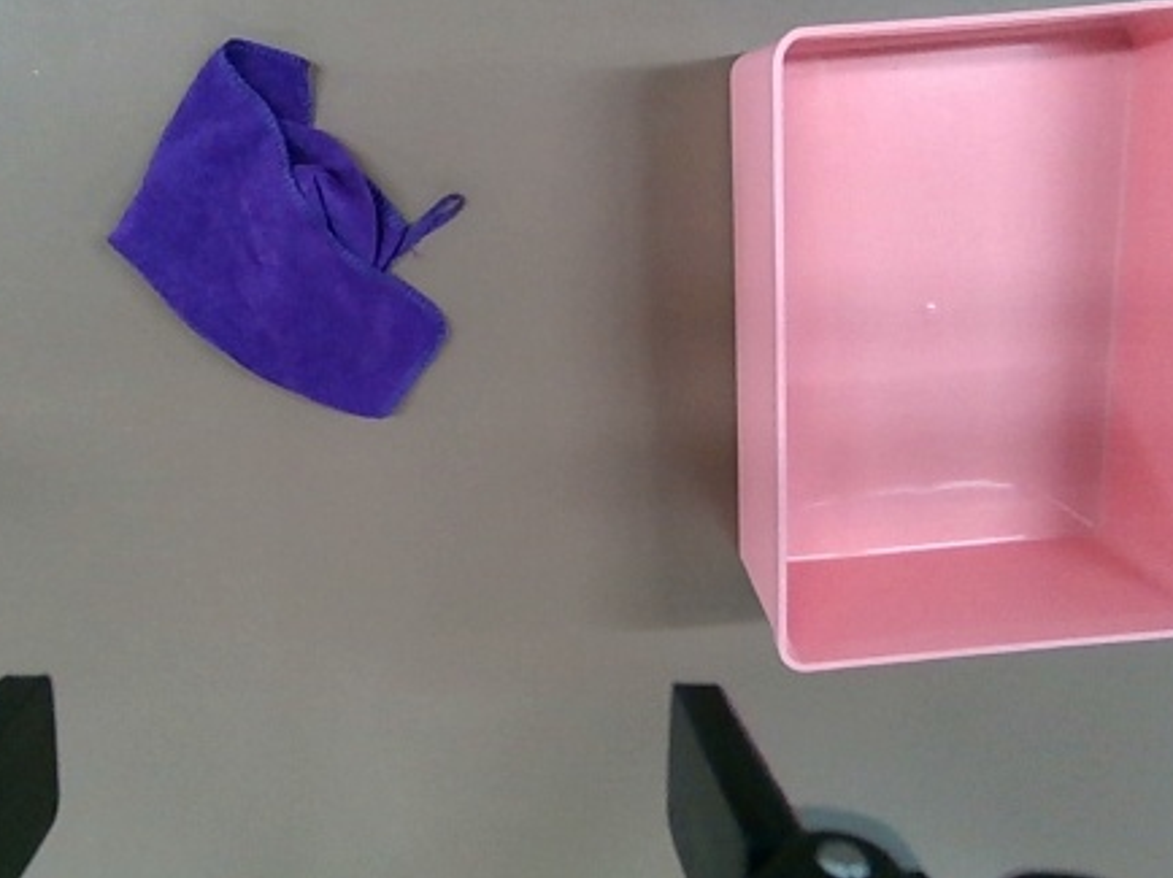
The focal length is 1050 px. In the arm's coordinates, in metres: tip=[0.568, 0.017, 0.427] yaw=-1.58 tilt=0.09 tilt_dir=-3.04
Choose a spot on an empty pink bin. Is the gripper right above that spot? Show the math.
Empty pink bin: at (760, 347)
Where the gripper would land: (407, 274)
Error right in the image ≈ 0.183 m
Error up in the image ≈ -0.031 m
Image right, in the arm's axes = (cos(yaw), sin(yaw)) = (cos(-1.58), sin(-1.58)) = (-0.009, -1.000)
Image up, in the arm's axes = (-sin(yaw), cos(yaw)) = (1.000, -0.009)
Move = error right × image right + error up × image up = 0.183 × (-0.009, -1.000) + (-0.031) × (1.000, -0.009) = (-0.033, -0.183) m
Goal = tip + move = (0.568, 0.017) + (-0.033, -0.183) = (0.535, -0.166) m
Length of the move = √((-0.033)² + (-0.183)²) = 0.186 m
Lined up (within 0.02 m)? 0.186 ≥ 0.02, so no
